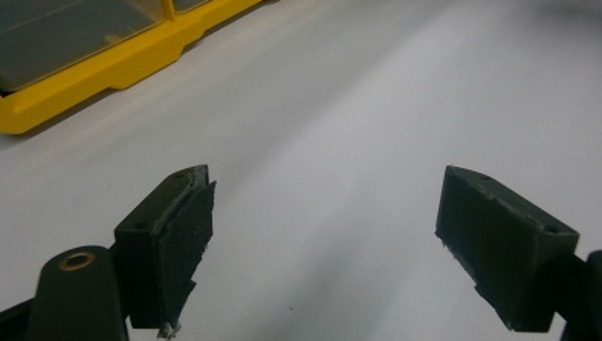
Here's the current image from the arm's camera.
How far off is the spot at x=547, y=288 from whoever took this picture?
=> 70 millimetres
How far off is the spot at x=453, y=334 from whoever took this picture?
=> 164 millimetres
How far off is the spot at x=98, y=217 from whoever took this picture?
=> 184 millimetres
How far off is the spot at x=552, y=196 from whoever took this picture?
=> 217 millimetres
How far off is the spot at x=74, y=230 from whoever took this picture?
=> 179 millimetres
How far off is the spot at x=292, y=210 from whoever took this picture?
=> 196 millimetres
